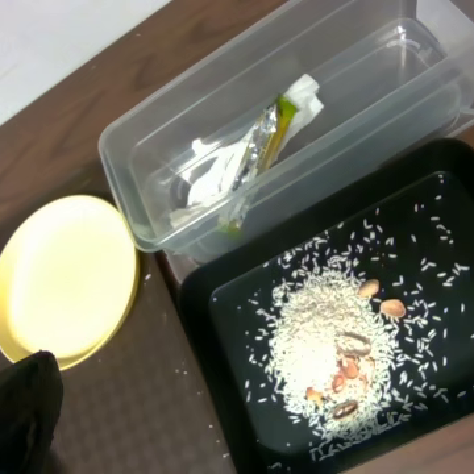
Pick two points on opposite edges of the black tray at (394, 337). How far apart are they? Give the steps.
Actual span ≈ 19.3 cm
Edges: (331, 196), (435, 428)
Span in the image = √((435 − 331)² + (428 − 196)²) = 254 px
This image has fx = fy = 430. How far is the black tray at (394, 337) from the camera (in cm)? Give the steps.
Depth = focal length × actual span ÷ span in the image = 430 × 19.3 ÷ 254 = 32.7 cm
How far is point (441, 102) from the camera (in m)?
0.333
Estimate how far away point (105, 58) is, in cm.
55.5
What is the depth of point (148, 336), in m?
0.407
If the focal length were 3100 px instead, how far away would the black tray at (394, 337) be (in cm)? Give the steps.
Depth = focal length × actual span ÷ span in the image = 3100 × 19.3 ÷ 254 = 235.6 cm
